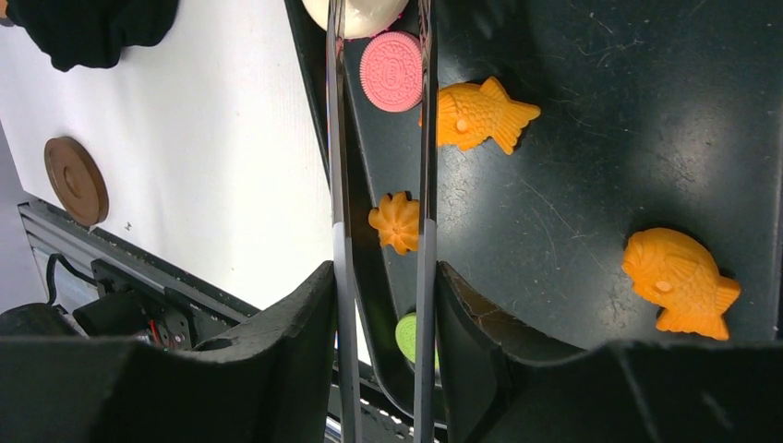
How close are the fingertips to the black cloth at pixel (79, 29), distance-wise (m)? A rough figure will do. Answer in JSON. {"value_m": 0.33}
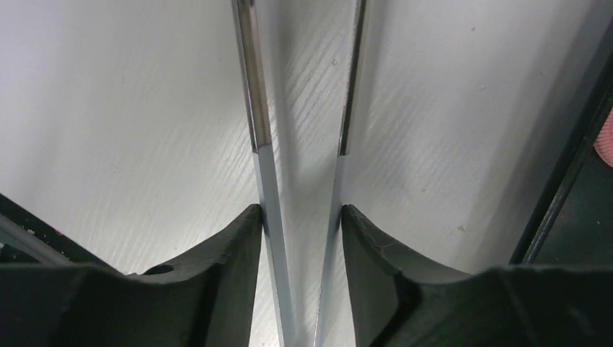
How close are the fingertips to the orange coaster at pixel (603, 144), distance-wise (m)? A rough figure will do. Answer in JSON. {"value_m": 0.13}
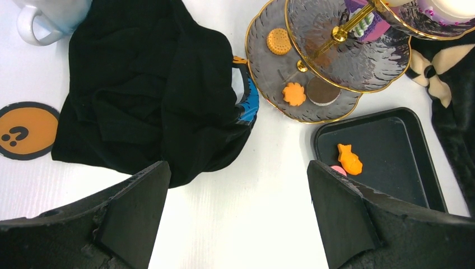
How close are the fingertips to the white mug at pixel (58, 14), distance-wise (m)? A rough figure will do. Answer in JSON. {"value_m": 0.34}
